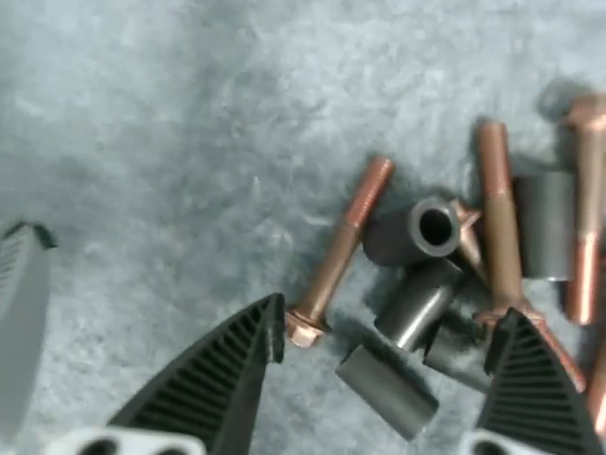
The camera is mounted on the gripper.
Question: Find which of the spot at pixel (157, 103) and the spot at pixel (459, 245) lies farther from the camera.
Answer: My answer is the spot at pixel (157, 103).

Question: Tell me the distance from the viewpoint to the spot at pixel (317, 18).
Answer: Looks like 16.3 centimetres.

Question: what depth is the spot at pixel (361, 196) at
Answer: About 15.1 centimetres from the camera.

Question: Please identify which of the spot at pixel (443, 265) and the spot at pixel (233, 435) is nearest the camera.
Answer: The spot at pixel (233, 435), it seems.

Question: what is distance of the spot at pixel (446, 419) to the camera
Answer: 15.0 centimetres, roughly.

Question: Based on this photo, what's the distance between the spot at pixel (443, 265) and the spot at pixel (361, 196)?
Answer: Just about 3.7 centimetres.

